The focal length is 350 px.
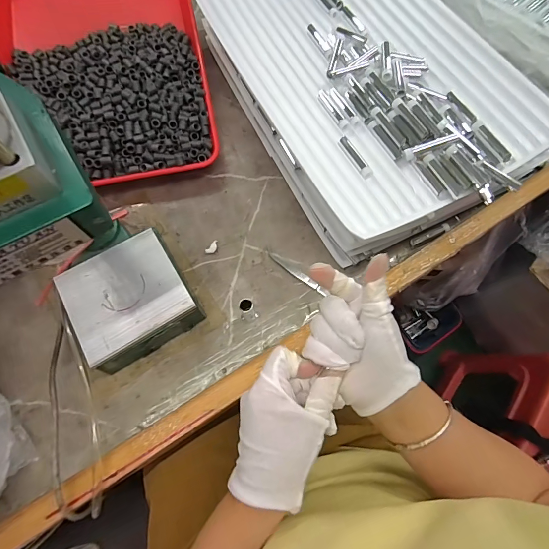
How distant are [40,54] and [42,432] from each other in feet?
1.784

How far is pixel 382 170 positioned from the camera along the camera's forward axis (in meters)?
0.414

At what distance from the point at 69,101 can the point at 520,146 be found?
2.060ft

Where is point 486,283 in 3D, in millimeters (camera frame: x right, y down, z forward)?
(564, 24, 895)

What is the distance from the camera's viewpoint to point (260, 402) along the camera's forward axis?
0.954 feet

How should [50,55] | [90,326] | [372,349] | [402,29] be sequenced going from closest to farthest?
[372,349] → [90,326] → [402,29] → [50,55]

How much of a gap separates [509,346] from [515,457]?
2.298 ft

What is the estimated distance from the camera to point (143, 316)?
409 millimetres

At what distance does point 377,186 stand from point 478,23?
350 mm

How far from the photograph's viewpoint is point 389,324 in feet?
0.939

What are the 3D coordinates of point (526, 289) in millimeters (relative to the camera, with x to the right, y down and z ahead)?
(615, 37, 815)

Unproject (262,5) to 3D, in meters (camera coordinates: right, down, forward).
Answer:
(-0.018, -0.417, 0.520)

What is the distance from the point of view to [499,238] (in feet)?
2.142

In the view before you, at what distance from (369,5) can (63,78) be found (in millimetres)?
484

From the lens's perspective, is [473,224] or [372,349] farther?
[473,224]

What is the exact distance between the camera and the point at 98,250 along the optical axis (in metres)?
0.458

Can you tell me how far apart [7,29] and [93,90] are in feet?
0.566

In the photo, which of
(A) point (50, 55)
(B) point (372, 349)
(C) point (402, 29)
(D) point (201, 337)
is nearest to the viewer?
(B) point (372, 349)

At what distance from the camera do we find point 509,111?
1.370 feet

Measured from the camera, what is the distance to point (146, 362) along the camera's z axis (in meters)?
0.439

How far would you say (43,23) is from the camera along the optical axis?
559 millimetres

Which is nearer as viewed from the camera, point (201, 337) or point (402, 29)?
point (201, 337)

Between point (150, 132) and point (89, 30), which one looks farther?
point (89, 30)
